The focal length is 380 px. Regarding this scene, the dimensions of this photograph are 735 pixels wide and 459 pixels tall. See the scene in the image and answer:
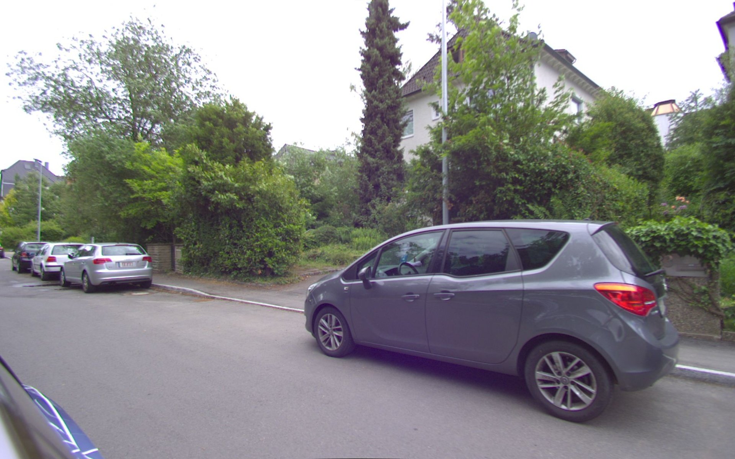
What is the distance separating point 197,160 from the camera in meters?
11.5

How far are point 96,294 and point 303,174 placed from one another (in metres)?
14.7

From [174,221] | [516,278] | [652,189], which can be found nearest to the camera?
[516,278]

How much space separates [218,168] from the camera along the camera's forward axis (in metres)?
11.5

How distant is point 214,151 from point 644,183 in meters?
11.6

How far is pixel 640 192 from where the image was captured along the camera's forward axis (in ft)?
27.8

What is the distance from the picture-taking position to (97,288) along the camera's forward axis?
433 inches

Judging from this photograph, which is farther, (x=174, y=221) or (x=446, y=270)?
(x=174, y=221)

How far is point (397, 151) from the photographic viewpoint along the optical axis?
18.6 metres

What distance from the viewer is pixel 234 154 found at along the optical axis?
12.1 meters

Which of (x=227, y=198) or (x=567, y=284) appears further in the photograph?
(x=227, y=198)

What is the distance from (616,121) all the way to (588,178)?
1.60 metres

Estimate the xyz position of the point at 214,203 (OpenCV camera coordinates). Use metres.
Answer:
(-4.25, -0.71, 11.05)

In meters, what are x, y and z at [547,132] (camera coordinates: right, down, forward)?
(3.39, -1.69, 6.94)

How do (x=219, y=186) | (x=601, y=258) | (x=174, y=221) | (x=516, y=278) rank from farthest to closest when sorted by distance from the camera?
(x=174, y=221), (x=219, y=186), (x=516, y=278), (x=601, y=258)

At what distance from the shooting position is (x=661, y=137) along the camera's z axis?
1131cm

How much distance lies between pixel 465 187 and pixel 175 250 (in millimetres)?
13502

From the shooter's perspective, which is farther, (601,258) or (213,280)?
(213,280)

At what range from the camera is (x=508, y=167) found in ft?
22.9

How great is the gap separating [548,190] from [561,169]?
1.30 feet

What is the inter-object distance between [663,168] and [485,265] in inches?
463

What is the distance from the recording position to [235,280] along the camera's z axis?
12.1 meters

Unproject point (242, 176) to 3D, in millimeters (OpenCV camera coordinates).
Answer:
(-3487, -1480, 11205)
